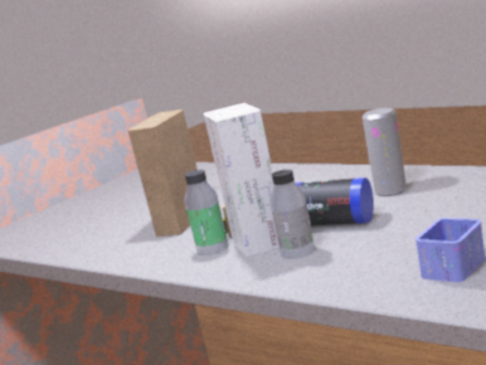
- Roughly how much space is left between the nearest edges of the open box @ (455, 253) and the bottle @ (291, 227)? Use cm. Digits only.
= 18.6
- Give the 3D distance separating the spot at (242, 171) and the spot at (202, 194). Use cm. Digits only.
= 8.3
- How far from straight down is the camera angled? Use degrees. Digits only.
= 75
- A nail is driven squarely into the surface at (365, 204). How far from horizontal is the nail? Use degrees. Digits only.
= 1
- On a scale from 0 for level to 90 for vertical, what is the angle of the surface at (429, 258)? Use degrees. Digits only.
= 90
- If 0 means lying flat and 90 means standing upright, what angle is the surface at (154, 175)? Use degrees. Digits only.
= 90
